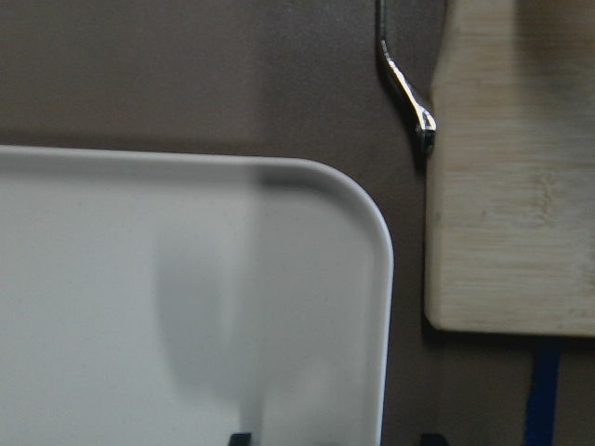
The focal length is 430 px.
Q1. Give an estimate of the distance between the spot at pixel (192, 373) and the wooden board seen at (510, 185).
A1. 5.1 in

Q2. Which is at a greater distance from the camera, the wooden board seen at (510, 185) or the spot at pixel (300, 85)?
A2. The spot at pixel (300, 85), I'd say.

Q3. Is the spot at pixel (156, 223) less than 3 in away from where the picture was taken?
A3. Nope.

